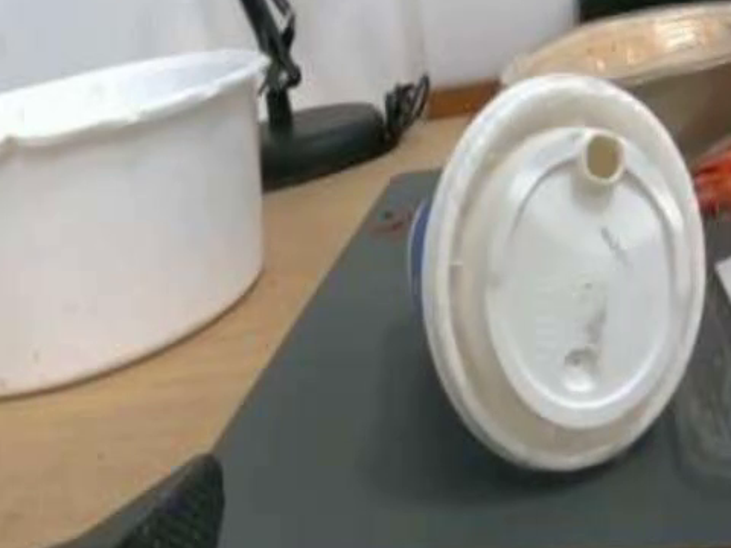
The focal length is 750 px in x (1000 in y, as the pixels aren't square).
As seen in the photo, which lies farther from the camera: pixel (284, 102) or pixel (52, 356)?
pixel (284, 102)
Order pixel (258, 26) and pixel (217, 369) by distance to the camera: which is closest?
pixel (217, 369)
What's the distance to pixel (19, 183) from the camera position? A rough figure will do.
34 centimetres
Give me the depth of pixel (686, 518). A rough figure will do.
20 centimetres
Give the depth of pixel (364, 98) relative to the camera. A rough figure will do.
83 centimetres
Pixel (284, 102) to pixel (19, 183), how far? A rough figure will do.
39 centimetres
